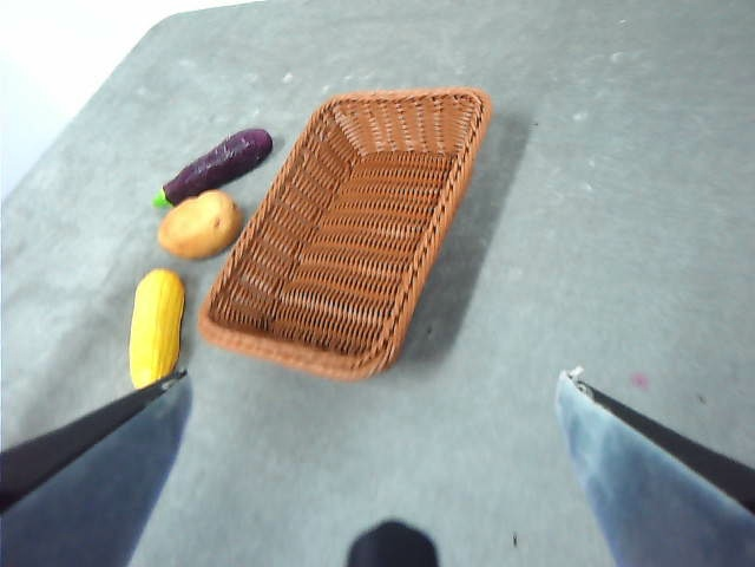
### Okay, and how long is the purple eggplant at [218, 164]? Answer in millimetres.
146 mm.

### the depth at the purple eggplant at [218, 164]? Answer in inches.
24.6 in.

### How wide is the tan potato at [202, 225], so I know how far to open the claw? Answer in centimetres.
8.9 cm.

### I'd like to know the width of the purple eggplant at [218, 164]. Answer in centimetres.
4.0 cm.

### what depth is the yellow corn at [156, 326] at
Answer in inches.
20.1 in.

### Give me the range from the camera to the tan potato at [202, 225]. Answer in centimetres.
55.1 cm.

